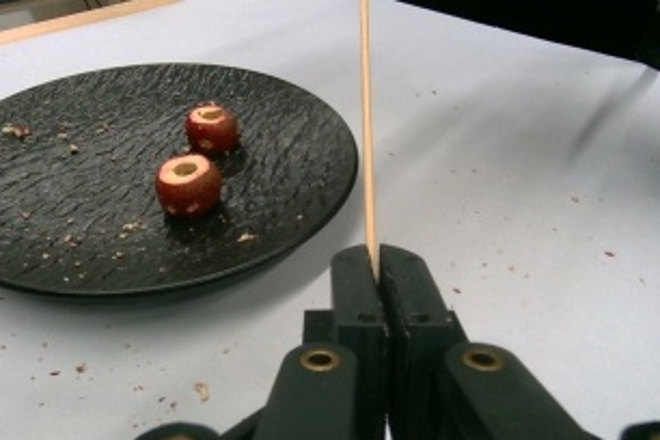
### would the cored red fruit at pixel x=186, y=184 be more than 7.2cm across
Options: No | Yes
No

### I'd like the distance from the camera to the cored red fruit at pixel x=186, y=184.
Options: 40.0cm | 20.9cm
20.9cm

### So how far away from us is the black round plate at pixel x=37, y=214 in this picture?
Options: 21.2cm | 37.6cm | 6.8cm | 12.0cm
21.2cm

